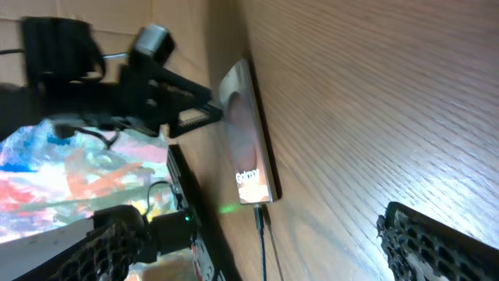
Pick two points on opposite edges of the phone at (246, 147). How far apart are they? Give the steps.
True size ≈ 15.8 cm
Opposite edges: (230, 69), (259, 203)
Size in pixels = √((259 - 230)² + (203 - 69)²) = 137 px
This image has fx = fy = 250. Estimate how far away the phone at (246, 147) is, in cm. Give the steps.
Depth = focal length × true size / size in pixels = 250 × 15.8 / 137 = 28.8 cm
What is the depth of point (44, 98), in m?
0.28
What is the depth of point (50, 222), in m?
0.98
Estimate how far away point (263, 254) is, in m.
0.28
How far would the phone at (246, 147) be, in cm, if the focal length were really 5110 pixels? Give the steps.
Depth = focal length × true size / size in pixels = 5110 × 15.8 / 137 = 589.3 cm
